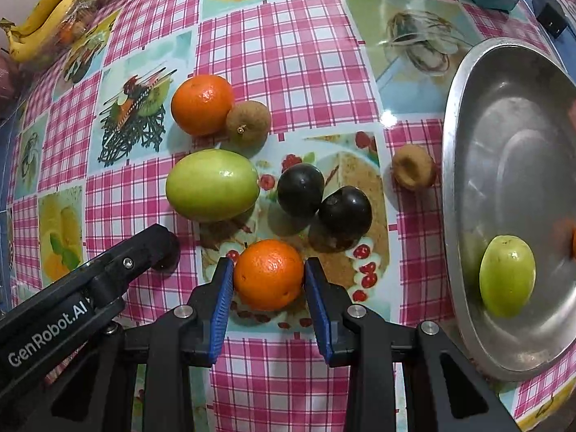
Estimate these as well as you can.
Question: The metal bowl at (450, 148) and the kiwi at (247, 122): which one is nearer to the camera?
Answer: Pretty sure it's the metal bowl.

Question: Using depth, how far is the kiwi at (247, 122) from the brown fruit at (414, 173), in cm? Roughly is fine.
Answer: I'd say 9 cm.

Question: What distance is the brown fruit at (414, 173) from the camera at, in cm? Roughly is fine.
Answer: About 11 cm from the camera.

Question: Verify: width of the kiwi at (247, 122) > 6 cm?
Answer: no

